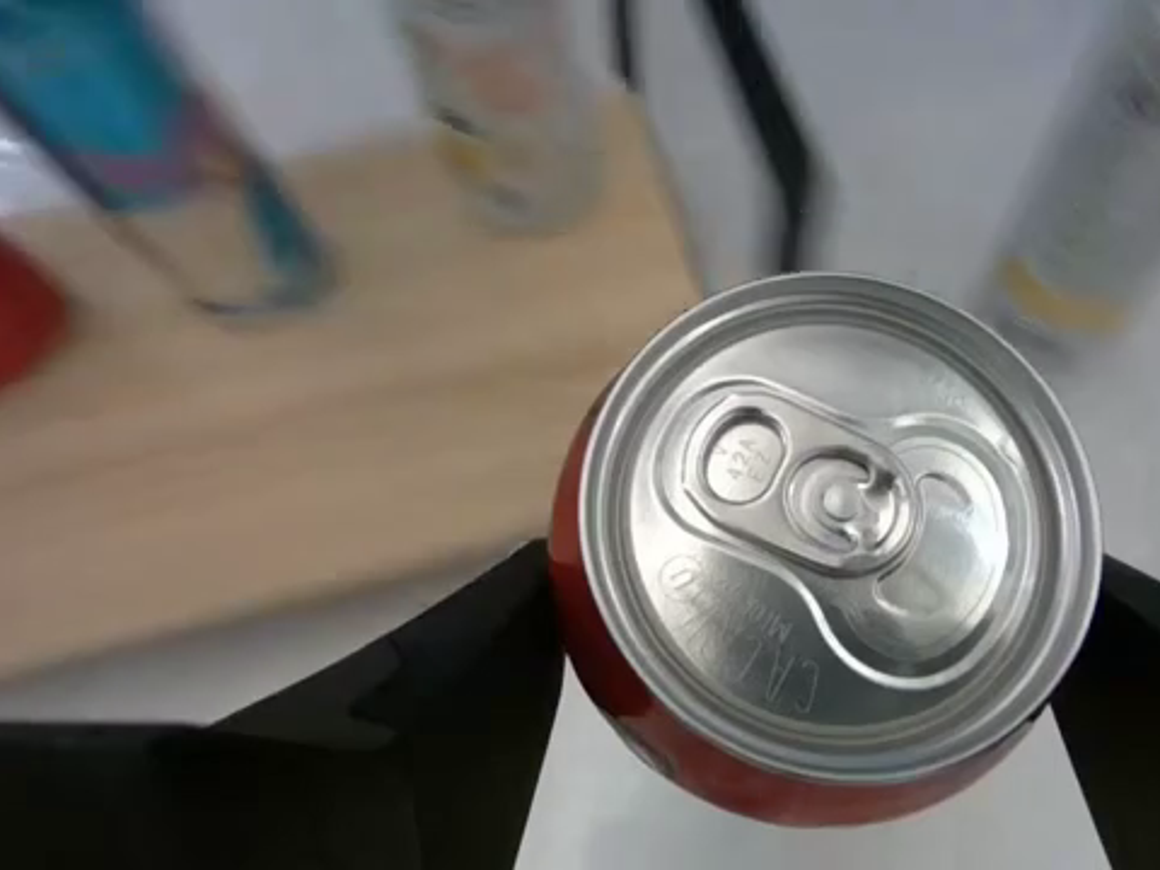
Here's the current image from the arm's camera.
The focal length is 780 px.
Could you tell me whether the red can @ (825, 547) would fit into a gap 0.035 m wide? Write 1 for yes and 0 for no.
0
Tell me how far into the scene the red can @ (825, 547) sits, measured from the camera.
Seen from the camera, the red can @ (825, 547) lies at a depth of 0.082 m.
